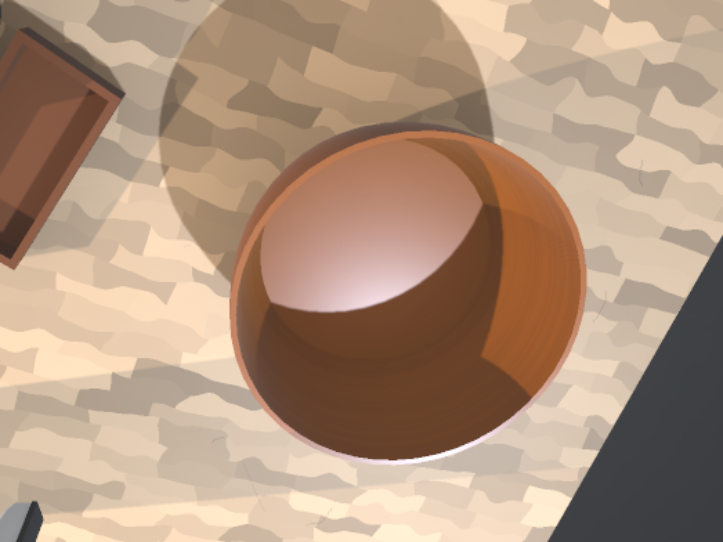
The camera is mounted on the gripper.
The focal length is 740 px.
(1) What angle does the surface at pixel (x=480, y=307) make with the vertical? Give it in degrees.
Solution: around 22 degrees
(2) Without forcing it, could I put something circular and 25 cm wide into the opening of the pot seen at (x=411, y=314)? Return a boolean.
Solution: false
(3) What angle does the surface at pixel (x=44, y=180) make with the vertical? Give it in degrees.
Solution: around 90 degrees
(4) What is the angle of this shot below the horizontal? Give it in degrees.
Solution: around 67 degrees
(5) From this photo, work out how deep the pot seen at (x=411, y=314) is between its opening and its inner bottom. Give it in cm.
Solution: around 7 cm
